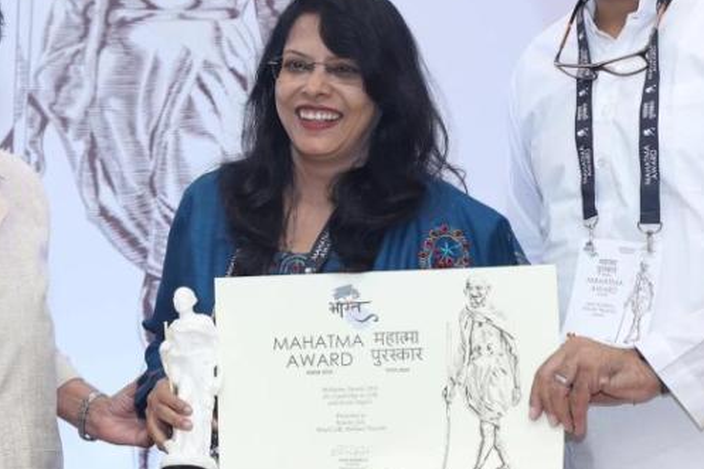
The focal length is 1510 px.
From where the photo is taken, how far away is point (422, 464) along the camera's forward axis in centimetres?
218

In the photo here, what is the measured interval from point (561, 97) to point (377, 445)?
696 mm

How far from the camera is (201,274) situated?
2.35 m

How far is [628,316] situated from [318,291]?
48cm

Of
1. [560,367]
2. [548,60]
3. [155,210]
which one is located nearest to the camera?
[560,367]

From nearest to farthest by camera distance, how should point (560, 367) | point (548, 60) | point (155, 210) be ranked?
point (560, 367)
point (548, 60)
point (155, 210)

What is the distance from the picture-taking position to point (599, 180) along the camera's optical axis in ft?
7.93

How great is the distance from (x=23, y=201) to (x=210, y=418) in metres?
0.58

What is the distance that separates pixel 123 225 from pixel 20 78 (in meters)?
0.51

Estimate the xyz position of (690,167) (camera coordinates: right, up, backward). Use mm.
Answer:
(509, 102, -2358)

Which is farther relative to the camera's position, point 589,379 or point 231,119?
point 231,119

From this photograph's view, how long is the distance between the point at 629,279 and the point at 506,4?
221 cm

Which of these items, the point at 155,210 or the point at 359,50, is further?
the point at 155,210

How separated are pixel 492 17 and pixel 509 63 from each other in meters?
0.14

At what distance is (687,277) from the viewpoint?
92.5 inches

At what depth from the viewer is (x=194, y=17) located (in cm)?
421

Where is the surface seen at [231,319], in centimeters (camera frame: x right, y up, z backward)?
(-17, -12, -218)

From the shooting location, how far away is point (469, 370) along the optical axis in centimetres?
221

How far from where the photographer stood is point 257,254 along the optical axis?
2340 millimetres

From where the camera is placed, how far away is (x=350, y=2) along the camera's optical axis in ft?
7.70

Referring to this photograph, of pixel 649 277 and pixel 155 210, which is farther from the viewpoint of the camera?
pixel 155 210

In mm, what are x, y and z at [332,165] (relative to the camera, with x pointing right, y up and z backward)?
(-32, 110, -2396)

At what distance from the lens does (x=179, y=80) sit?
4.21m
